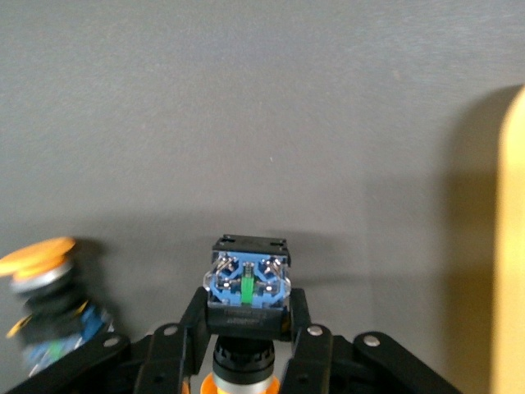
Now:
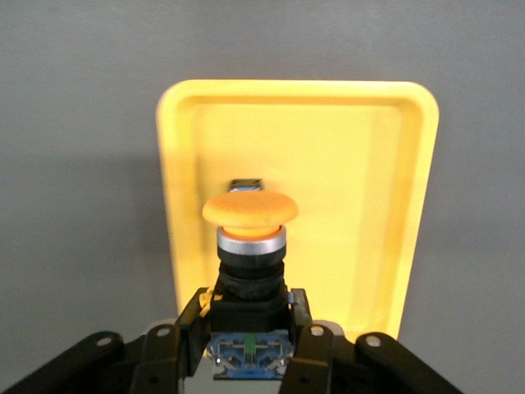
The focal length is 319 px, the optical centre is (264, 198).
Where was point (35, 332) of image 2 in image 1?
out of view
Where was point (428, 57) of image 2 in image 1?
out of view
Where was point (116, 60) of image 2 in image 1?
[370, 53]
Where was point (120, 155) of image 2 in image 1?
[361, 226]
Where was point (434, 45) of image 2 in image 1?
out of view
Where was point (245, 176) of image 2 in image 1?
out of view
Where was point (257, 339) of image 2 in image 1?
moved
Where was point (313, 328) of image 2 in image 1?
on the gripper
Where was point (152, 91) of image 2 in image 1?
[433, 103]
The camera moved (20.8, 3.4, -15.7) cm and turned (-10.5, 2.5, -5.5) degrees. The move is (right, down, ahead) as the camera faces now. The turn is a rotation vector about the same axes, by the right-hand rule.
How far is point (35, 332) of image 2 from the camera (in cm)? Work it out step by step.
Same point in image 1: out of view, so can't triangulate
Estimated depth ≈ 44.1 cm
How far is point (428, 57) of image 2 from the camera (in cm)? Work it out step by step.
Same point in image 1: out of view, so can't triangulate
Estimated depth ≈ 30.6 cm
